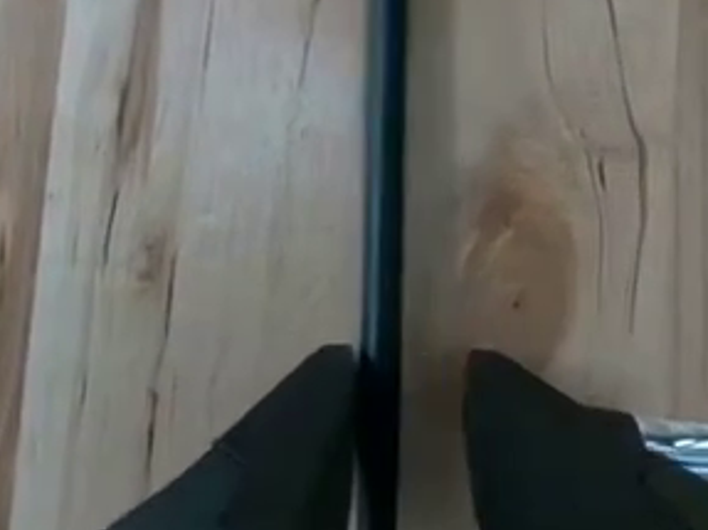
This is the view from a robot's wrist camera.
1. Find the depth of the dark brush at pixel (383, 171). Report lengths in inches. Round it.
The camera is 4 in from the dark brush at pixel (383, 171).
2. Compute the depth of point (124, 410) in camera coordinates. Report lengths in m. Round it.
0.11 m from the camera.
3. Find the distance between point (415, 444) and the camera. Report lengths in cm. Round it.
I'd estimate 11 cm.
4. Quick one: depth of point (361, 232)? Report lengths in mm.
Around 111 mm.
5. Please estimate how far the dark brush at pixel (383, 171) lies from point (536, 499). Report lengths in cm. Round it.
Just about 5 cm.
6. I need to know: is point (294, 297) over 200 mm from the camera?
No.
